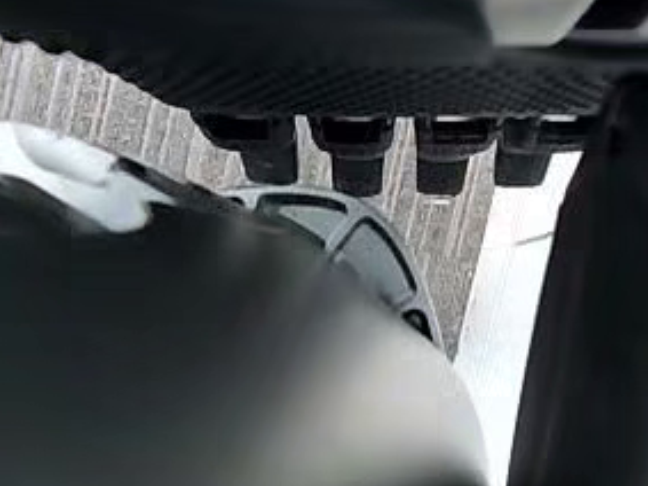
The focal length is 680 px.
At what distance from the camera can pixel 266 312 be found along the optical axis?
78 millimetres

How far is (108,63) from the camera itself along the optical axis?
0.276 ft

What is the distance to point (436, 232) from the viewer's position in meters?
0.634

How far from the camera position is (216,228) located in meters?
0.089

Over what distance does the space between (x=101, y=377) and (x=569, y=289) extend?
42mm

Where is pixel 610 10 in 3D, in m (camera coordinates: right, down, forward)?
(0.020, -0.016, 0.047)

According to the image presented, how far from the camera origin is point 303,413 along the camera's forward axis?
67 mm

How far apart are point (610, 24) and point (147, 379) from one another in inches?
1.81

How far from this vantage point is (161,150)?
2.060 feet

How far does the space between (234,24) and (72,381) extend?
0.032m

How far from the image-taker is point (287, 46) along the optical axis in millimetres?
63

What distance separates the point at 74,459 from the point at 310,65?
40mm

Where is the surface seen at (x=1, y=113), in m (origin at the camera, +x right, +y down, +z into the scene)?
(-0.266, -0.105, 0.619)

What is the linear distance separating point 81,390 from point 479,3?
0.042 meters

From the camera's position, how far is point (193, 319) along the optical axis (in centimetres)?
6.9

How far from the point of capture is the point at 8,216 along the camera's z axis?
113 millimetres

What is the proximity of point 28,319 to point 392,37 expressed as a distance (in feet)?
0.125

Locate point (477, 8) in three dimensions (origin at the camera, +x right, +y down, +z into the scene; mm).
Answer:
(11, -17, 51)
